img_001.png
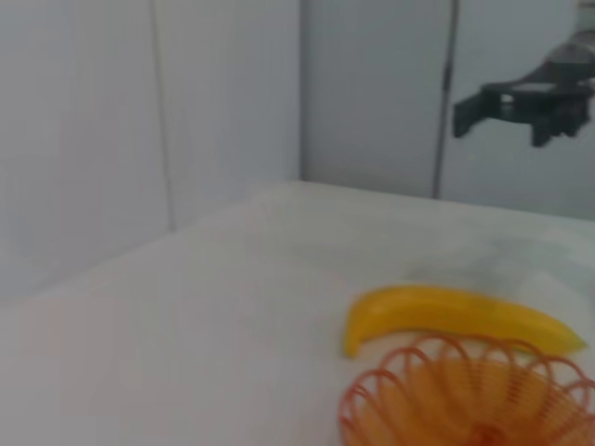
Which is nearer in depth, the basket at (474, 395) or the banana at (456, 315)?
the basket
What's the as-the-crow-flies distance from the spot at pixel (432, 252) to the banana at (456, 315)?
about 203 mm
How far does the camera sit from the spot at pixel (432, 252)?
about 672 mm
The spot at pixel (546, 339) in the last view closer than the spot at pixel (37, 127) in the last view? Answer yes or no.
yes
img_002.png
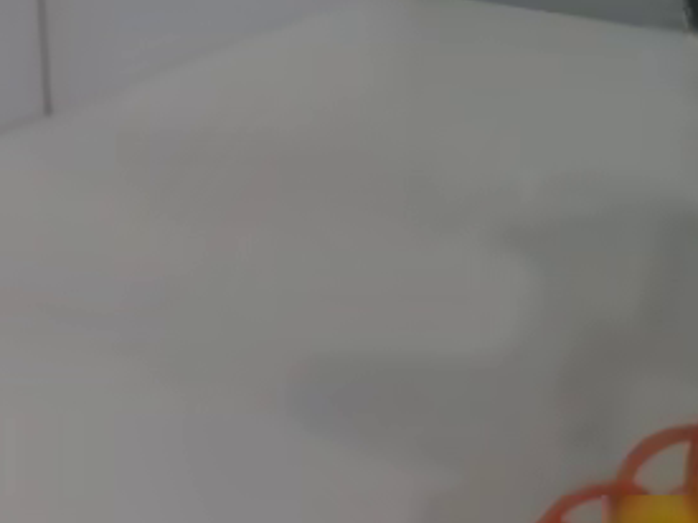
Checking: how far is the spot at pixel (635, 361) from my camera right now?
about 500 mm
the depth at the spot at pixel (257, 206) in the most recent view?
about 620 mm
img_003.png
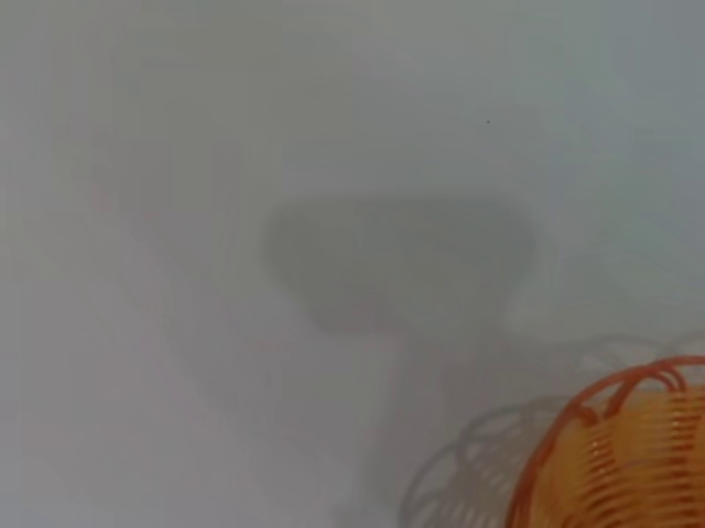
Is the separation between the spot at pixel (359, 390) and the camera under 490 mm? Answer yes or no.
yes
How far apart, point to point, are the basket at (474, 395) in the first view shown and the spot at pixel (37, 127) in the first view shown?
about 434 mm
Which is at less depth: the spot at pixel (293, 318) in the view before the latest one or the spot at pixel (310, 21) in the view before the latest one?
the spot at pixel (293, 318) in the view before the latest one
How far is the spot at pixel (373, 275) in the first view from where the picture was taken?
about 605 mm
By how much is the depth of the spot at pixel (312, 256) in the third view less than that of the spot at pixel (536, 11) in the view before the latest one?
672 mm
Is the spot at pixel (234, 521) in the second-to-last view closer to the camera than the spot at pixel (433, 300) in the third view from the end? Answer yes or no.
yes
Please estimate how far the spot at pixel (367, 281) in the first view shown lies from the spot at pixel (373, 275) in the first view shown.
about 19 mm
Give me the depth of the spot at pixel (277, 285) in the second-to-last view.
about 549 mm
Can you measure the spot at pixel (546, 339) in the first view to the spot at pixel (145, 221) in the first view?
about 449 mm
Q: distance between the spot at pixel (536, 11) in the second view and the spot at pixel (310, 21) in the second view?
about 144 mm
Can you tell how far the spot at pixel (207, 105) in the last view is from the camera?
about 300 mm
